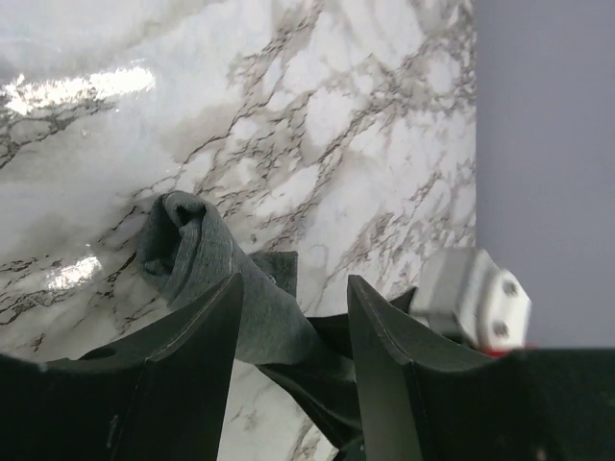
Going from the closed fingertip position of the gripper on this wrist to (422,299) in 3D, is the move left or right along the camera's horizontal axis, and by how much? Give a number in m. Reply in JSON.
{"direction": "right", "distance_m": 0.052}

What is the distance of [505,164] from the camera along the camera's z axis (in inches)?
24.52

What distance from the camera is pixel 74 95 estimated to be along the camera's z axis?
0.164 meters

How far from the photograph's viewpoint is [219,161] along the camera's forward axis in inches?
9.03

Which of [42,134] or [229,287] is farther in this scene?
[42,134]

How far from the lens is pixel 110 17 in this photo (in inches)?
6.73

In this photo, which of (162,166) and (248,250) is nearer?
(162,166)

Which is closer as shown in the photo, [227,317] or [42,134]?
[227,317]

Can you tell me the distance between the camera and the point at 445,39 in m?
0.465

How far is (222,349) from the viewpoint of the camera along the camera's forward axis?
11.3 cm

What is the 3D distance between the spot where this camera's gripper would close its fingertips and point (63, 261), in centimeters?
10.8

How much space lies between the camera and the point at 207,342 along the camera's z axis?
0.097 metres

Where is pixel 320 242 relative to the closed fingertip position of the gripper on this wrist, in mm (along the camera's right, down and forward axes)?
(15, -13, 172)

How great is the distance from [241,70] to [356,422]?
0.212m

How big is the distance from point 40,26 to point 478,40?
1.917 ft

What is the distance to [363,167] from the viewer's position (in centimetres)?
35.7

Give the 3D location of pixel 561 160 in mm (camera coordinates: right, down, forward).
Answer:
(389, -115, 576)

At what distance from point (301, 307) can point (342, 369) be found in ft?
0.223

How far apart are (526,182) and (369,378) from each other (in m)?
0.637

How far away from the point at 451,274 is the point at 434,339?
75 mm

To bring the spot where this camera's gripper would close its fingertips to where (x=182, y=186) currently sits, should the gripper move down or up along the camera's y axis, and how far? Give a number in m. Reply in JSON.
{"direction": "up", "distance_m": 0.046}

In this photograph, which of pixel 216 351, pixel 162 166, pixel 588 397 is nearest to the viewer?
pixel 588 397

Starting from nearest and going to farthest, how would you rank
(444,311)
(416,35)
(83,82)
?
(444,311)
(83,82)
(416,35)

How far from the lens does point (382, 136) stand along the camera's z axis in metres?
0.378

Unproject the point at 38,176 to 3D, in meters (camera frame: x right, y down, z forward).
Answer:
(-0.115, -0.025, 0.158)

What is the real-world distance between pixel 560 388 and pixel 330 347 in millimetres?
239

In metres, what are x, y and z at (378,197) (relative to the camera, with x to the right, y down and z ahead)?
(0.070, -0.039, 0.386)
